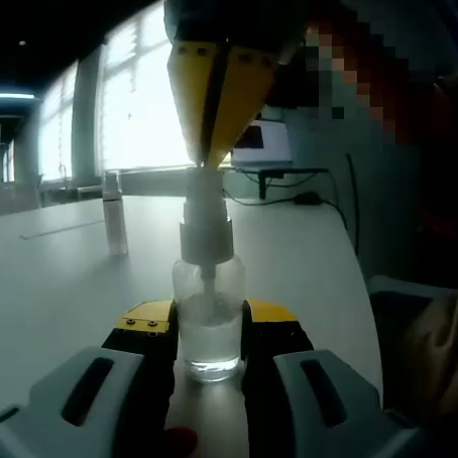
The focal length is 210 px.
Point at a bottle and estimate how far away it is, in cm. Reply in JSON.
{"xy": [209, 272], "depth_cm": 8.4}
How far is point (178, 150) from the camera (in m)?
1.578
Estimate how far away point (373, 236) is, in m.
0.830
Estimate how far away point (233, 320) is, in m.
0.089
